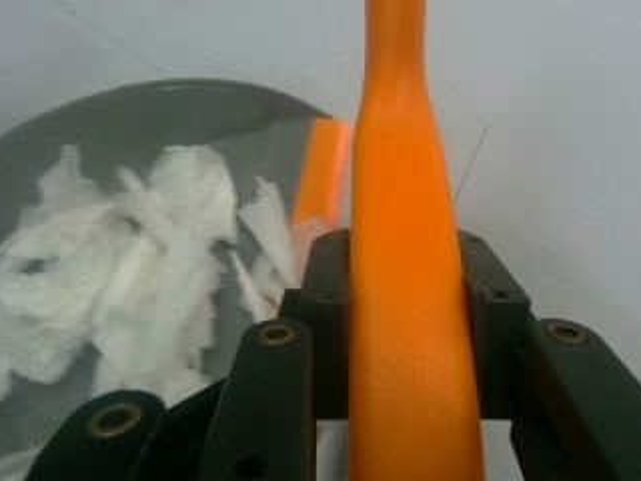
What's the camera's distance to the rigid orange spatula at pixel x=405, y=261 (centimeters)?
8.7 cm
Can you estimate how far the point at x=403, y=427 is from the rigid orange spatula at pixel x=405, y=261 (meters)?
0.031 m
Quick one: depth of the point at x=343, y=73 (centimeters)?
22.2 cm
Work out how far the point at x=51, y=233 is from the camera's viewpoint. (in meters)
0.200 m
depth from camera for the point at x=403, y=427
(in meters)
0.071 m
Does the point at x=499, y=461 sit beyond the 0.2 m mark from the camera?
No
